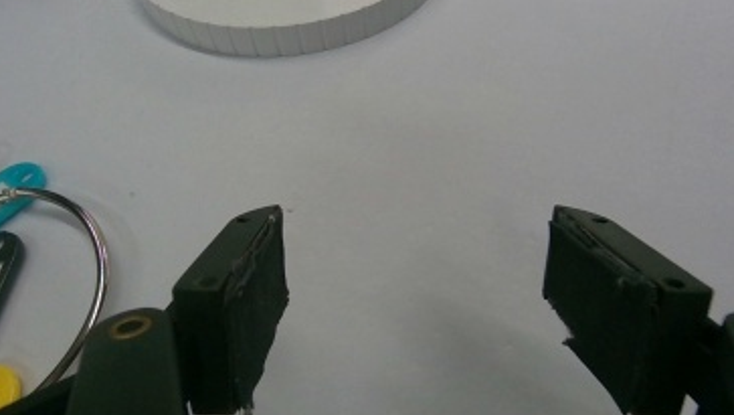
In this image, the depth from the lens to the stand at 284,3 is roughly 199 mm.
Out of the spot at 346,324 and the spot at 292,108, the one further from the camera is the spot at 292,108.
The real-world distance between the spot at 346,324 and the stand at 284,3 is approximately 147 mm.
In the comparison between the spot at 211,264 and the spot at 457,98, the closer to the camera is the spot at 211,264.
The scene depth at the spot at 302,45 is 197 mm.
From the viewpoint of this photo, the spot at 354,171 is 165 mm away.
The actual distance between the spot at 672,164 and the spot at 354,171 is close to 118 mm.
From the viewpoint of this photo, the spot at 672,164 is 160 mm away.
